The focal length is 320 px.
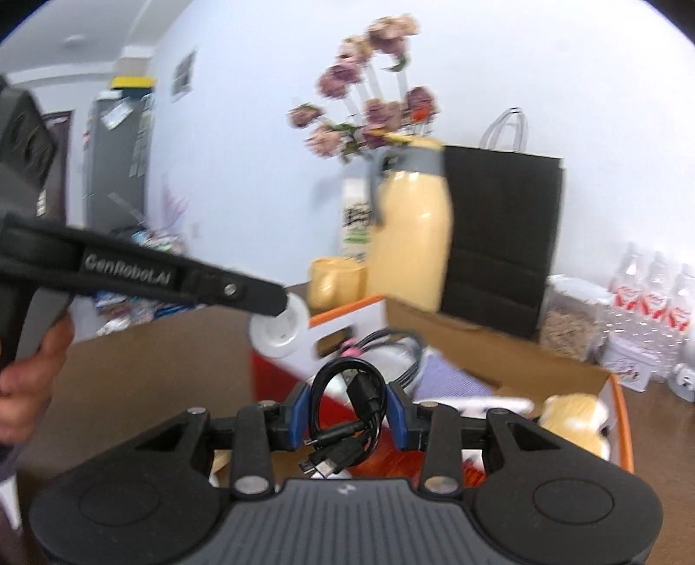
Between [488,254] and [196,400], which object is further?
[488,254]

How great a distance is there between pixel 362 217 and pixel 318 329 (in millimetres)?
366

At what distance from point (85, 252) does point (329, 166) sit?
0.916m

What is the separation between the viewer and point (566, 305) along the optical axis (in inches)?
17.48

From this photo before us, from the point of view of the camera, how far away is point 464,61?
0.542 meters

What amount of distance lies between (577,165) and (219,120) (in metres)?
1.466

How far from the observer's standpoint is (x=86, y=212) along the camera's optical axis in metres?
1.861

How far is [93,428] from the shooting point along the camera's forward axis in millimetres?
229

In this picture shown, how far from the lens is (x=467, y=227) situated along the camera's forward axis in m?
0.564

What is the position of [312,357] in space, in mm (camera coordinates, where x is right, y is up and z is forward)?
(-38, -48, 348)

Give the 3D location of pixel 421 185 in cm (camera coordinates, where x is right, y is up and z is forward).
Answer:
(11.6, 20.1, 47.3)

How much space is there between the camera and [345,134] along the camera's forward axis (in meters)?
0.626

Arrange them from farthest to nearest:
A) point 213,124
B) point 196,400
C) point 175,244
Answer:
1. point 175,244
2. point 213,124
3. point 196,400

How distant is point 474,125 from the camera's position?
58.3 centimetres

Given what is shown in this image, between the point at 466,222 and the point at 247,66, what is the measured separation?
1.214 metres

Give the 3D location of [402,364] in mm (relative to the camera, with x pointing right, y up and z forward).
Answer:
(56, -53, 330)

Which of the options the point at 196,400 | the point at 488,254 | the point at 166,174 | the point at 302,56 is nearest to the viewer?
the point at 196,400

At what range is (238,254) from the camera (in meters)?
1.314

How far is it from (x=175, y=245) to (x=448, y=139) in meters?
1.587

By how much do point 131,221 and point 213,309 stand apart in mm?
2401

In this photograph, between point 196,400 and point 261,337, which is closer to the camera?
point 261,337

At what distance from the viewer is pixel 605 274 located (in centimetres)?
47.9

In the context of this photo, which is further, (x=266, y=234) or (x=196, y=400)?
(x=266, y=234)
